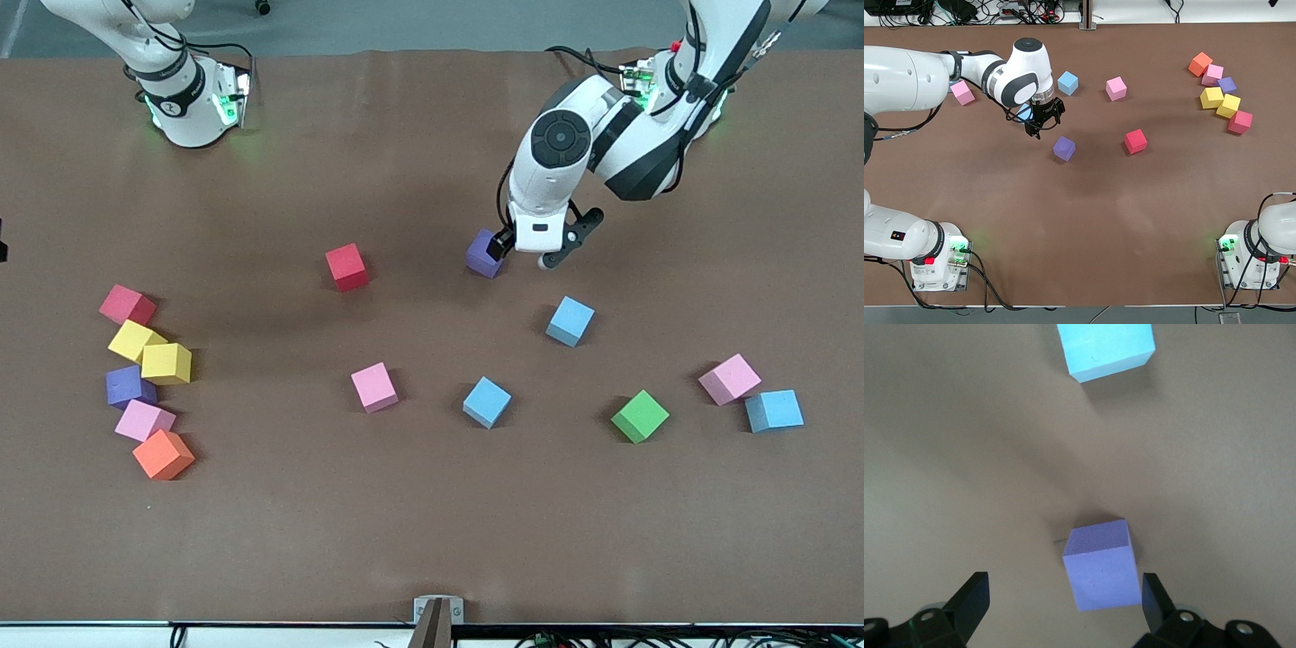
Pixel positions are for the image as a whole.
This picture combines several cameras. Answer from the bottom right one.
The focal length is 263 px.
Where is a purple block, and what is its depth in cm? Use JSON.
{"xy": [1101, 565], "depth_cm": 22.2}
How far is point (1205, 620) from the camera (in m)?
0.107
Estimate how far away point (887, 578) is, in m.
0.338
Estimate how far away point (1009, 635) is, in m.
0.341
